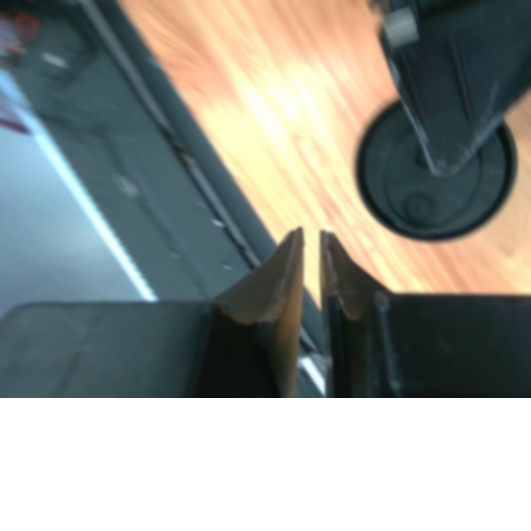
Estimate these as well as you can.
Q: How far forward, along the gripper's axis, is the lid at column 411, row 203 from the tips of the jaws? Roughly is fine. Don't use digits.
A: Four centimetres.
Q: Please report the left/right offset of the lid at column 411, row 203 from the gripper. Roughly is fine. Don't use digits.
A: Right by six centimetres.
